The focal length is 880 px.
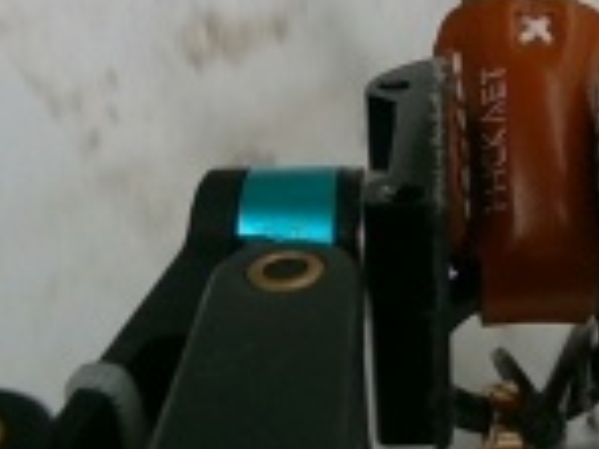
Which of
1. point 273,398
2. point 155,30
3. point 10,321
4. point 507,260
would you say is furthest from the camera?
point 155,30

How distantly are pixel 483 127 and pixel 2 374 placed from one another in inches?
3.63

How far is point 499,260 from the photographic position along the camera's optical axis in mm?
90

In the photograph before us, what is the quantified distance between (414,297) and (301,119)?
0.087 m

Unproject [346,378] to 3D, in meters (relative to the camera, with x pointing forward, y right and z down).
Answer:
(0.062, 0.003, 0.011)

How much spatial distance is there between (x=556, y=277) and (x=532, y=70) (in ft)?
0.074

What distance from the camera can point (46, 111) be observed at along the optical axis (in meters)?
0.173

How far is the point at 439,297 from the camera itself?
8.0 cm

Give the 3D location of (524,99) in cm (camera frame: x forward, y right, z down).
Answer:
(9.2, 2.4, -1.4)

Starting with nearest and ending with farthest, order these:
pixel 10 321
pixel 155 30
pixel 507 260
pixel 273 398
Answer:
pixel 273 398
pixel 507 260
pixel 10 321
pixel 155 30

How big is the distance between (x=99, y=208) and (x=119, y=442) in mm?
94

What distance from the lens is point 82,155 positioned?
167 millimetres

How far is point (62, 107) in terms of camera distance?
172 millimetres

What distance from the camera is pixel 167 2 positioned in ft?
0.595

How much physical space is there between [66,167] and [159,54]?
28 millimetres

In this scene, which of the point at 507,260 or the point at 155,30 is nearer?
the point at 507,260

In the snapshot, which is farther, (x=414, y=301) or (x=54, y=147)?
(x=54, y=147)

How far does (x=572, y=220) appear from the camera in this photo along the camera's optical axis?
0.089 meters

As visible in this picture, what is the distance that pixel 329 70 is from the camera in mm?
167

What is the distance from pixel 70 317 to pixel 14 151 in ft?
0.119

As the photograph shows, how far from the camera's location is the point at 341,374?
0.062m

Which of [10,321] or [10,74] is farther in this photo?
[10,74]

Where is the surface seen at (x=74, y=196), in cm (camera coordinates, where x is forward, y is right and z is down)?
(16.3, -3.8, -0.5)
